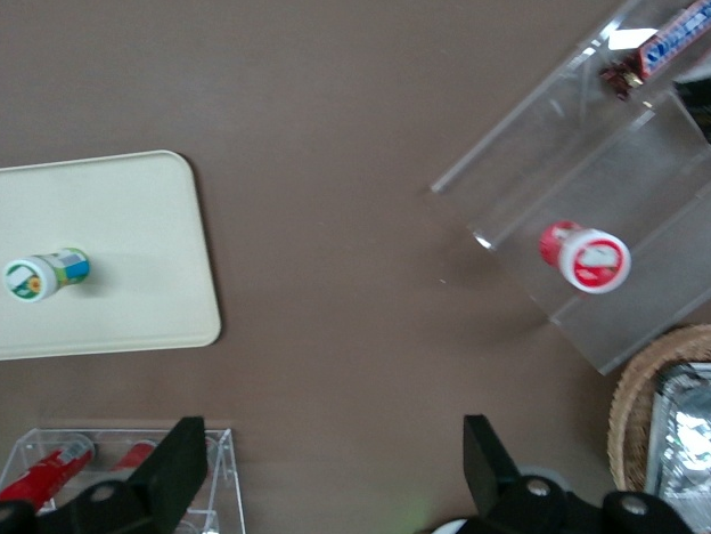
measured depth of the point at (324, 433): 25.4 in
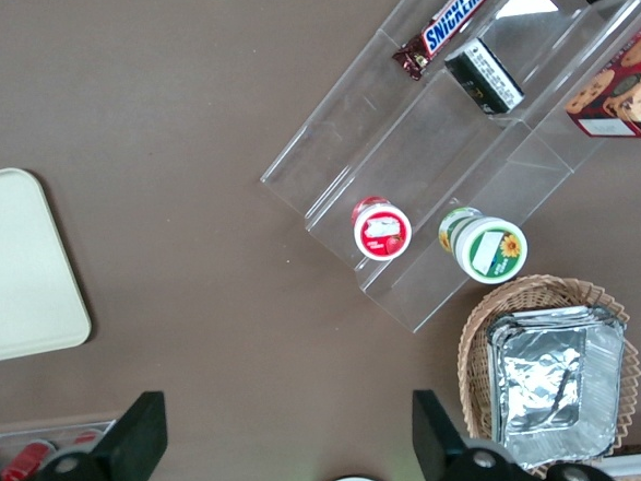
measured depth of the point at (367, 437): 25.9 in
